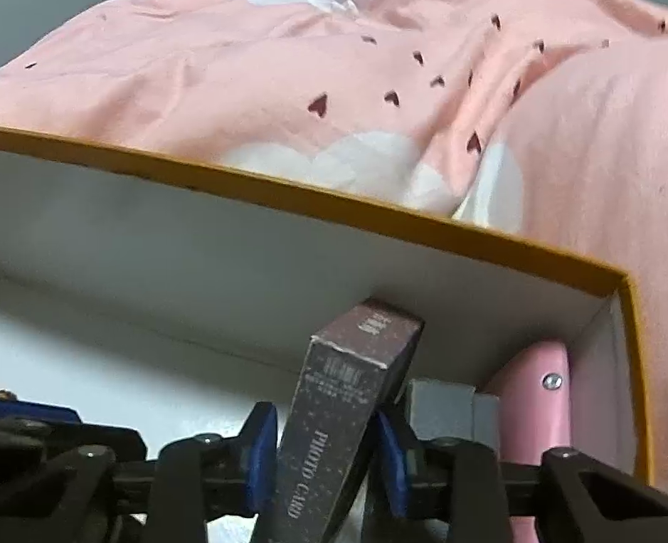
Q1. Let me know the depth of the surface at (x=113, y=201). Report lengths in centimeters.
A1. The surface at (x=113, y=201) sits about 18.1 cm away.

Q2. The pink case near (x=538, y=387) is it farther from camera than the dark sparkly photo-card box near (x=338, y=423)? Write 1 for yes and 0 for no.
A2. 1

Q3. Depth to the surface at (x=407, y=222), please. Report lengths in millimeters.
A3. 158 mm or so.

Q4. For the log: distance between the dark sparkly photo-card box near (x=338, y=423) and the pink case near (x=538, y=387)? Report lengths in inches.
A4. It's about 3.0 in.

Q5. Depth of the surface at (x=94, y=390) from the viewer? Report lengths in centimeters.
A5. 22.6 cm or so.

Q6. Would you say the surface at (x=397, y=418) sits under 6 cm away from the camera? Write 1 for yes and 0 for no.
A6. 0

